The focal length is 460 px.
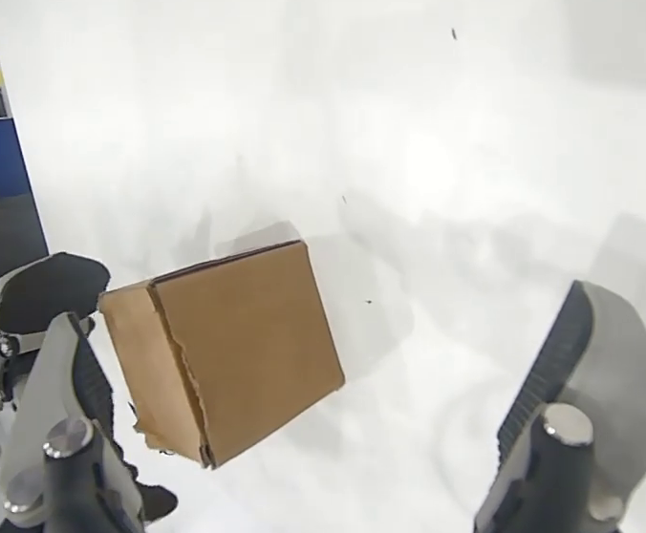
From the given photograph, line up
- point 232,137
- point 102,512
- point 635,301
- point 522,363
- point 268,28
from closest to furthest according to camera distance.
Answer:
point 102,512, point 635,301, point 522,363, point 268,28, point 232,137

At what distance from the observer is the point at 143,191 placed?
1.105ft

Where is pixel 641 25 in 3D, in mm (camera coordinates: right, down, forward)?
(81, -61, 118)

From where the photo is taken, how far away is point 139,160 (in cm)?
33.0

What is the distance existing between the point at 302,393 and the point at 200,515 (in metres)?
0.321

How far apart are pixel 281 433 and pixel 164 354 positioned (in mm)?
139

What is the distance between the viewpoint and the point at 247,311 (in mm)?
199

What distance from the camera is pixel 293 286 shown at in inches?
8.57

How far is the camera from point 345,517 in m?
0.270

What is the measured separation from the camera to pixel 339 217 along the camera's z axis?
0.207 m

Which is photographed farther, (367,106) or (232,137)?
(232,137)

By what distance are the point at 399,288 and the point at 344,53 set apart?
0.097 metres

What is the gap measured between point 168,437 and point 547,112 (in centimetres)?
19.7

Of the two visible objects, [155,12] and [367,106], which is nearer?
[367,106]

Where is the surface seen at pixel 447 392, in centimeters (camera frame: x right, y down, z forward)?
(5.4, 5.2, 19.1)

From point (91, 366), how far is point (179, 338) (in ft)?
0.252

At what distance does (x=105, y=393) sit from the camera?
4.04 inches

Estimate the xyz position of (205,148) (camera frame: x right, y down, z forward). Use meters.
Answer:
(-0.065, -0.070, 0.266)

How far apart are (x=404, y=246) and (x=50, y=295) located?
0.178m

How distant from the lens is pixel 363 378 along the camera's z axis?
22.4cm

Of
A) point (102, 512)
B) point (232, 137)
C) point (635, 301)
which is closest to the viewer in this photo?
point (102, 512)

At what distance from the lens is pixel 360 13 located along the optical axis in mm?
172

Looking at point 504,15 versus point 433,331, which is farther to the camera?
point 433,331
